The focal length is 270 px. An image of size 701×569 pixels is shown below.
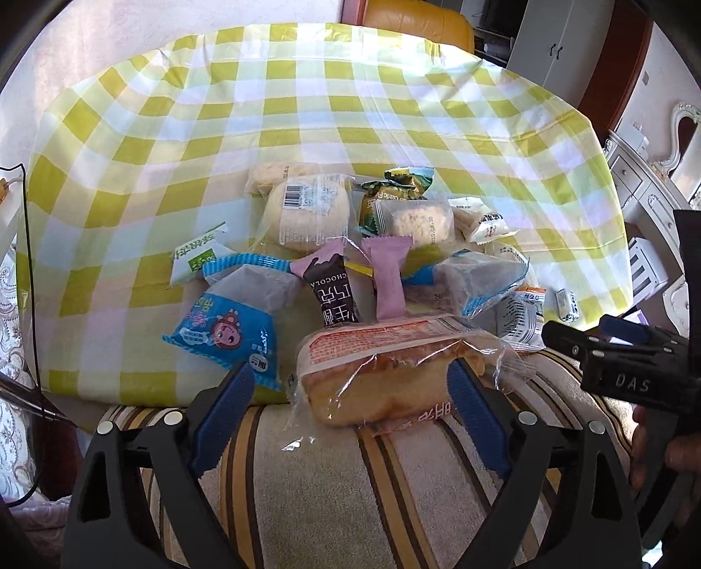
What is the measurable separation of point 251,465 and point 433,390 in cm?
9.9

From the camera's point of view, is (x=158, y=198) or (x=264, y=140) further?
(x=264, y=140)

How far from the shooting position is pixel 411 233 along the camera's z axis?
21.7 centimetres

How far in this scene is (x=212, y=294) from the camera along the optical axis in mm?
149

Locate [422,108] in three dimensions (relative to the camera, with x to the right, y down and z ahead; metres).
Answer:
(0.134, -0.347, 0.416)

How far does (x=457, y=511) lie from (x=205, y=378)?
0.169 metres

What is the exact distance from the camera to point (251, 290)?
0.501 feet

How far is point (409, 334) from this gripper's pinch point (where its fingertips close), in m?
0.033

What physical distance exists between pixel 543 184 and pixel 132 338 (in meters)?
0.590

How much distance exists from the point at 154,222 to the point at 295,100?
32.2cm

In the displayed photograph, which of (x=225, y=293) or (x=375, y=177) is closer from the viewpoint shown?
(x=225, y=293)

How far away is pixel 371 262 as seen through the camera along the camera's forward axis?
20.0 centimetres

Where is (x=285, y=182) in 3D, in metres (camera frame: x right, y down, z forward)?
(-0.055, -0.090, 0.207)

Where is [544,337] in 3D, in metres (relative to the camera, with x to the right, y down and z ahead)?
(0.134, 0.032, 0.151)

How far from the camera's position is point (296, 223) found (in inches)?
7.38

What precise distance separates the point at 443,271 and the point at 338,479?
0.467 feet

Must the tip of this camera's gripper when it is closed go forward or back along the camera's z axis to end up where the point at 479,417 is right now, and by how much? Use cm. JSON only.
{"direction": "back", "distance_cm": 5.5}

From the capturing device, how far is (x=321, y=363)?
12.0 cm

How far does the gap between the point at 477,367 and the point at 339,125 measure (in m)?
0.381

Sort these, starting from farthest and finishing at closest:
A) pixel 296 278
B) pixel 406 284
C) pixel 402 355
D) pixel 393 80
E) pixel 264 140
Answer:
pixel 393 80
pixel 264 140
pixel 406 284
pixel 296 278
pixel 402 355

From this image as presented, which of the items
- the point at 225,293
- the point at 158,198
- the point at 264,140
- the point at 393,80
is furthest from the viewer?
the point at 393,80

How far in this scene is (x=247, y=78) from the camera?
1.174 ft

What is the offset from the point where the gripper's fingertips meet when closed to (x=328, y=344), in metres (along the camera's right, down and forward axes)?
(-0.011, -0.009, 0.001)

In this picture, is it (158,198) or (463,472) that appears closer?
(463,472)

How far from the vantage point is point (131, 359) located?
6.01 inches

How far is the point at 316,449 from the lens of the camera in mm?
115

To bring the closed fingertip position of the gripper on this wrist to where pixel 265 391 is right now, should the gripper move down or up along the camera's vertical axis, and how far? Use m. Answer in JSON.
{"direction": "down", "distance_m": 0.030}
